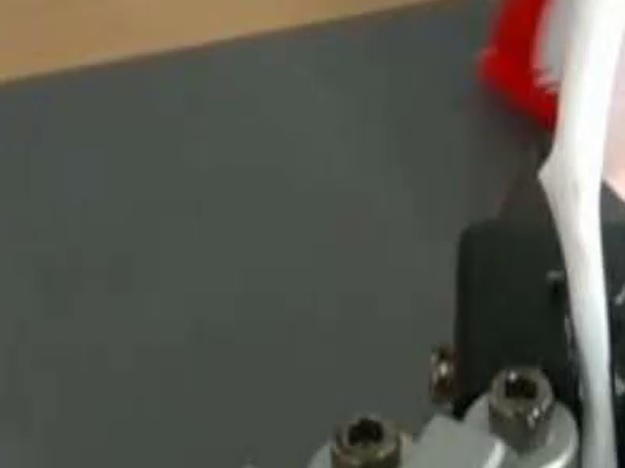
- Measure point <287, 124> to point <207, 227>, straight line. I need it in centimeters. Number only.
= 7.9
- What is the distance between point <8, 251> and point <124, 67>, measured point to point? I need it in centimeters. Number only.
= 11.9
- In this picture, how far from the camera is point <287, 124>? I need it in centimeters. Number only.
= 45.7
- How far is it from point <30, 15> over to point <410, 273>? I need it in centimeters. Number only.
= 25.0
- Which one's nearer, point <124, 67> or point <410, 273>?
= point <410, 273>
- Checking: how far is point <207, 227> from my camera right now? I need it in centimeters. Number only.
= 40.4
- At what distance from the camera does point <97, 59> appear? I need it in centimeters. Number only.
= 47.0
